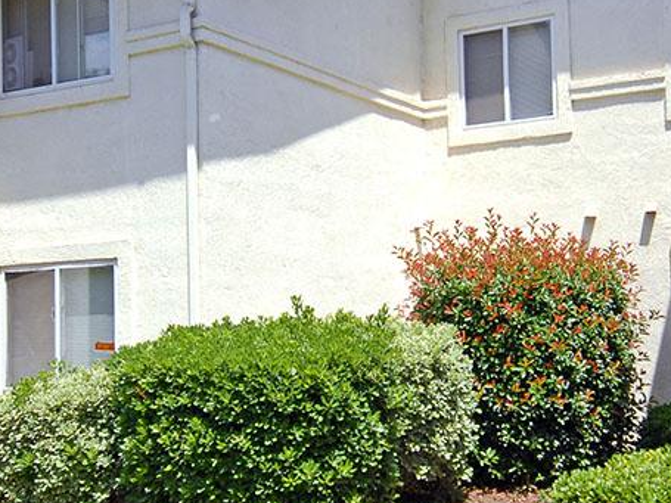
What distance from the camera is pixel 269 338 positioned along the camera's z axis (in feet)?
30.4

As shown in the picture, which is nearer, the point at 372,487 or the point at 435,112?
the point at 372,487

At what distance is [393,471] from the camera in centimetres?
935

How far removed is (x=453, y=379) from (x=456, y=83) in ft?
16.2

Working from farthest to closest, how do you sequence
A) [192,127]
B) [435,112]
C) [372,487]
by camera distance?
[435,112]
[192,127]
[372,487]

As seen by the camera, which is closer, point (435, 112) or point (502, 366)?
point (502, 366)

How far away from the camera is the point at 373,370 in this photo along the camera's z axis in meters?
9.13

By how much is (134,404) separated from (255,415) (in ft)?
3.96

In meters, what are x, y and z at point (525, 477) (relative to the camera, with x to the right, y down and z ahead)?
(2.01, 2.38, 11.37)

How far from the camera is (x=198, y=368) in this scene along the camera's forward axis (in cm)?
895

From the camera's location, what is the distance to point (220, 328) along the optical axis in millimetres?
9874

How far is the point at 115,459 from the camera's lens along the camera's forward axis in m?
9.88

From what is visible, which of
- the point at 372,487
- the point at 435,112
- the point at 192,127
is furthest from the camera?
the point at 435,112

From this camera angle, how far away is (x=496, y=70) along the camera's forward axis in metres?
13.9

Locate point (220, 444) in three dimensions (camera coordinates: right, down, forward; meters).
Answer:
(-0.91, 1.54, 8.76)

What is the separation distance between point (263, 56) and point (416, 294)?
3093 mm

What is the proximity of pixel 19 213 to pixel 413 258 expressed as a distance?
4.47 metres

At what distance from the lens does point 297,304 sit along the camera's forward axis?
1046cm

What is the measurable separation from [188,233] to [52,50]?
2.97 meters

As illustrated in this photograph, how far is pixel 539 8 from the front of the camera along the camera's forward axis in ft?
44.1

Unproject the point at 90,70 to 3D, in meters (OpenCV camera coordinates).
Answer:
(-2.64, -1.97, 12.08)

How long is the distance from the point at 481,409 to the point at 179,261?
3.50 m
